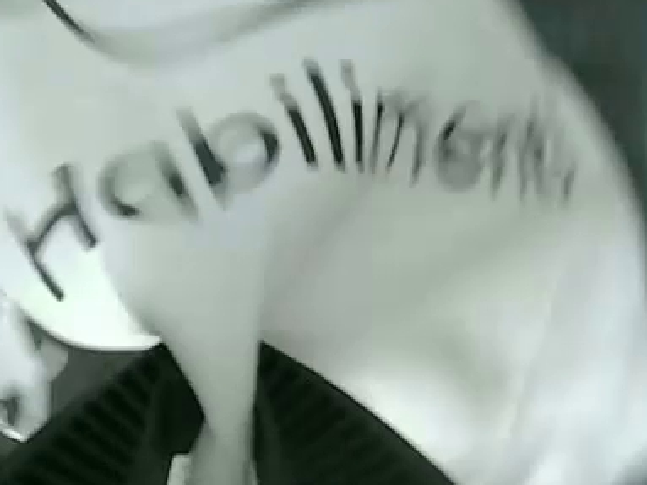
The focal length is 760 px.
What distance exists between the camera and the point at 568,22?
24.2 cm

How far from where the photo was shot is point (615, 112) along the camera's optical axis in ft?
0.804

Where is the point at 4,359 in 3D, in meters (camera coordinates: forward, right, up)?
(0.238, -0.102, -0.037)

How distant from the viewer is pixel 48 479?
9.3 centimetres

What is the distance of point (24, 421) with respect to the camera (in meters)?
0.239

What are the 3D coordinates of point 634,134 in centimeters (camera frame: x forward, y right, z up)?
(24.5, 9.6, 3.4)

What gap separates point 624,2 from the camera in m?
0.239

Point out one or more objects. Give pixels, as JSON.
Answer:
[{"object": "shirt", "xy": [298, 203]}]

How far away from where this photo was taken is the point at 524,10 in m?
0.243

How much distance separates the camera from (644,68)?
0.793ft

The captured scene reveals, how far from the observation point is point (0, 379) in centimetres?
23.9
